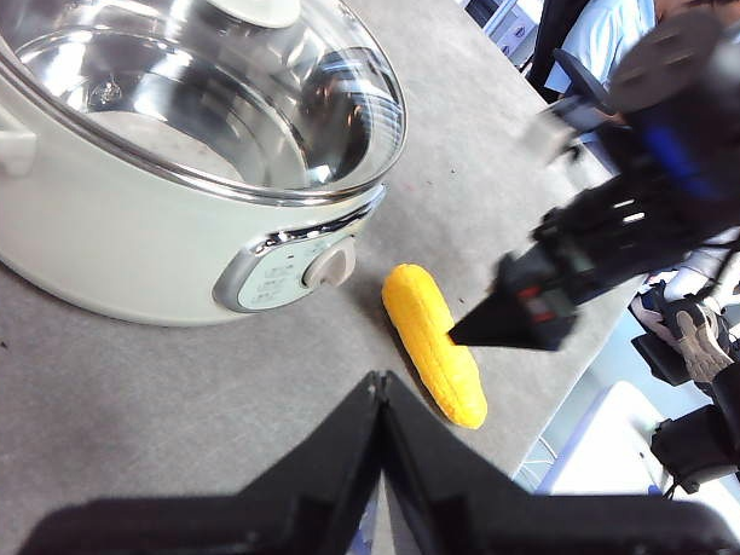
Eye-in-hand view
Relative to the camera, point (204, 181) sits at a depth of 23 cm.
The scene depth at point (180, 134) is 42 cm.
Point (295, 139) and point (180, 134) sit about 9 cm from each other.
